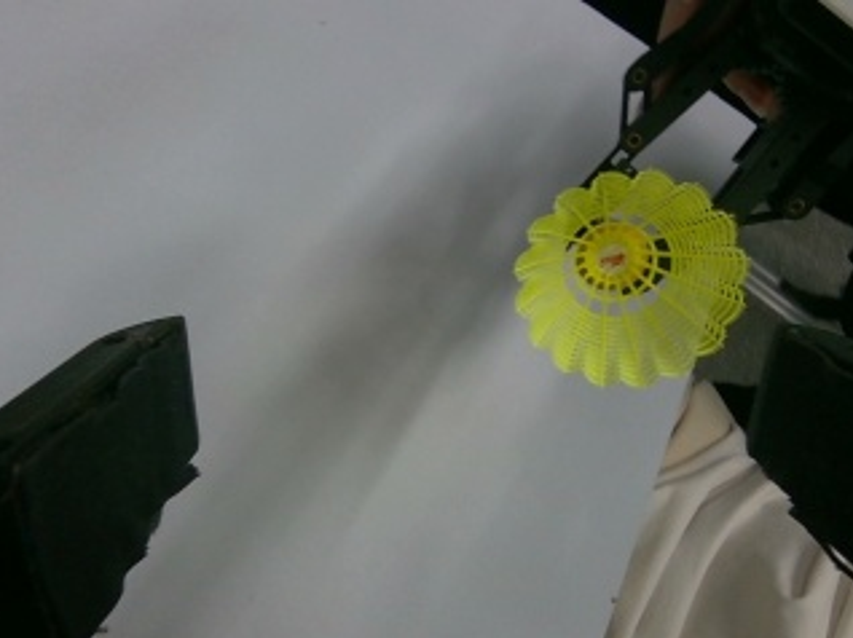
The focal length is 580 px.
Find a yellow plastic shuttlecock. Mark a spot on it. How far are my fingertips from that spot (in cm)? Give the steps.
Where the fingertips would meet: pixel (468, 360), depth ≈ 11.4 cm
Yellow plastic shuttlecock: pixel (634, 264), depth ≈ 18.9 cm
Ahead = object depth - fingertip depth = 18.9 - 11.4 = 7.5 cm
Right of the fingertips ≈ 6.0 cm
Down from the fingertips ≈ -2.6 cm
Straight-line distance = √(ahead² + right² + down²) = √(7.5² + 6.0² + (-2.6)²) = 10.0 cm
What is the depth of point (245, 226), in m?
0.301
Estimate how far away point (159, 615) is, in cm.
22.1
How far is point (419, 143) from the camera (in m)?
0.363
